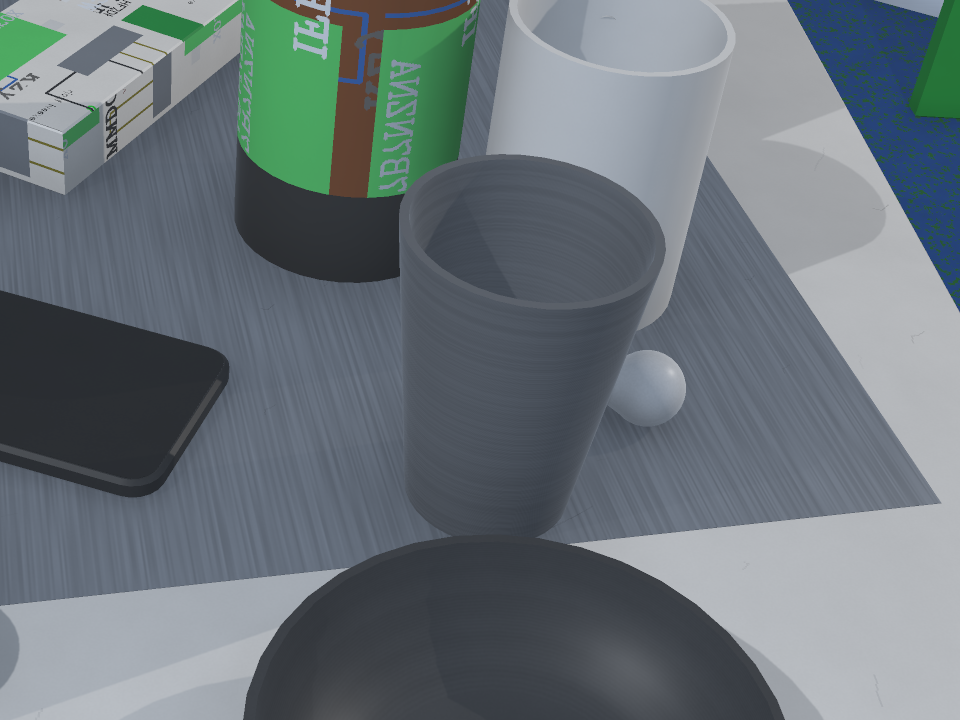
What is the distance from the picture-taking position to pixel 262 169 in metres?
0.604

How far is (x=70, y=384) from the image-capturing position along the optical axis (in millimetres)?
543

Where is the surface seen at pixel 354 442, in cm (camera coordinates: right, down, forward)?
(-4.3, 2.9, 55.1)

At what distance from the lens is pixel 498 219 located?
515 mm

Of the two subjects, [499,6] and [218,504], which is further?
[499,6]

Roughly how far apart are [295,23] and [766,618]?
259mm

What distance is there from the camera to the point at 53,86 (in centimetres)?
64.9

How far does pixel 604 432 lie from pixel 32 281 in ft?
0.726

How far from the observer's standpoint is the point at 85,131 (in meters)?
0.640

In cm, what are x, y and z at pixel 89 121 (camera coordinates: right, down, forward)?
(-15.7, -9.6, 64.0)

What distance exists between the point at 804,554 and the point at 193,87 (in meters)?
0.353

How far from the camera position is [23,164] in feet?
2.104

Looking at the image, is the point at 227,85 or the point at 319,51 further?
the point at 227,85

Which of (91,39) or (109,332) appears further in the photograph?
(91,39)

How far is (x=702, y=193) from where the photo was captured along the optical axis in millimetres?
707

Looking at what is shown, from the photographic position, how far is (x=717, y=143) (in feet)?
2.438

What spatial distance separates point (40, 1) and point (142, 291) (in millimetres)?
180
